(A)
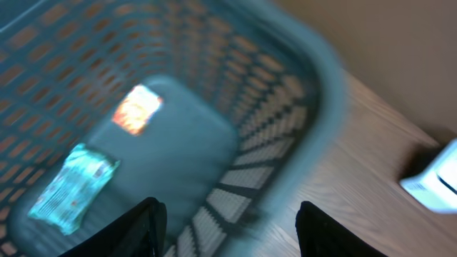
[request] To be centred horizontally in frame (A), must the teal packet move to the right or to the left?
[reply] right
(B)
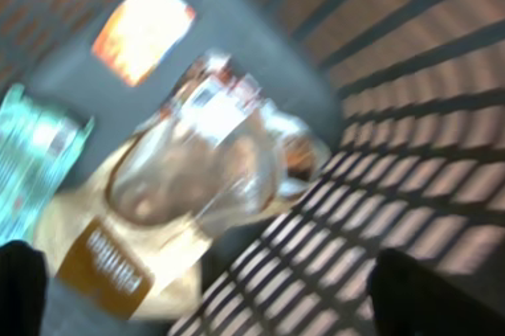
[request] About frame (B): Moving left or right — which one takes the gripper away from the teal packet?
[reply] right
